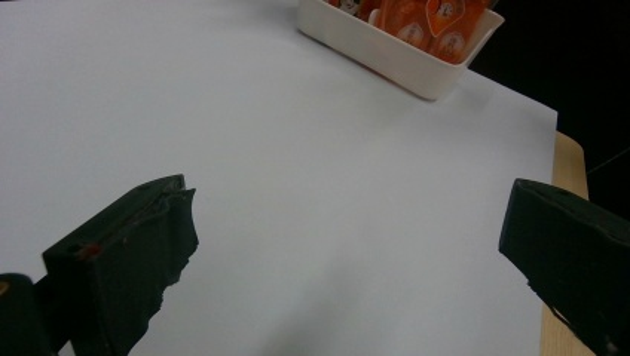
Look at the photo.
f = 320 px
Prompt: Find out if the surface at column 119, row 212 is farther than 100 millimeters from the camera
Response: no

Prompt: Estimate how far from the lens the surface at column 354, row 227 is. Tell me briefly.
Response: 210 millimeters, roughly.

Prompt: Looking at this photo, what's the depth of the surface at column 70, row 251? Answer in a sentence.
Response: The depth is 57 millimeters.

Prompt: How far away from the viewer does the surface at column 372, row 239 sit? Tell me briefly.
Response: About 207 millimeters from the camera.

Prompt: Determine whether the surface at column 327, row 111 is positioned farther from the camera than the surface at column 560, row 156.
Response: no

